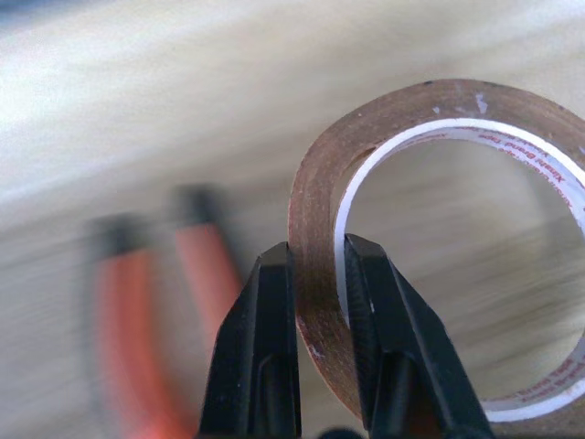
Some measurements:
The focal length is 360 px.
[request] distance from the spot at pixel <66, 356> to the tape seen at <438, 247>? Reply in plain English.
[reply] That's roughly 12.5 cm.
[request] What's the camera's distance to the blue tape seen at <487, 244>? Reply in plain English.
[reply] No blue tape in view, so I can't say.
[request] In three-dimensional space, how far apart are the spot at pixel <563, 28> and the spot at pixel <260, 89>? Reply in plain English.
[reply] ~12.3 cm
